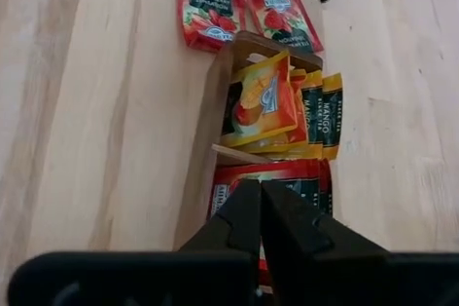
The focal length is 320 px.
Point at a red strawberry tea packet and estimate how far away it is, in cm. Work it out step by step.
Location: (210, 8)
Endpoints: (178, 12), (244, 27)
Span in the image = √((244 - 178)² + (27 - 12)²) = 68 px
True span ≈ 6.2 cm
Distance = focal length × true span / span in the image = 320 × 6.2 / 68 = 29.2 cm
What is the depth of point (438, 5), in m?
0.424
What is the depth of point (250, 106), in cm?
22.0
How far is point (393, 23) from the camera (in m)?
0.379
